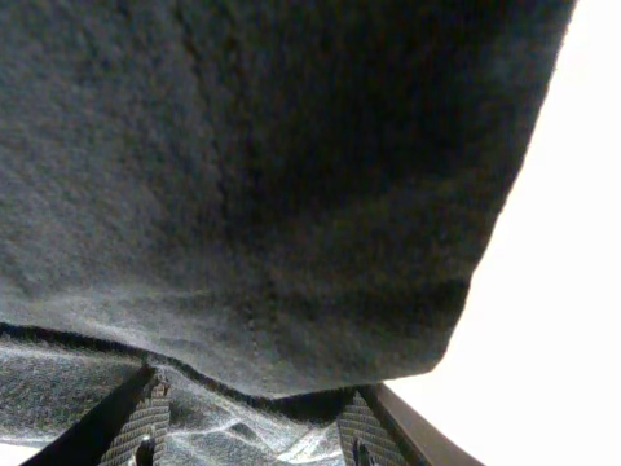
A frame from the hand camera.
<question>What lateral offset do the fingertips have to make up to be aligned with the shirt at column 206, row 170?</question>
<answer>From here, 6 mm to the left.</answer>
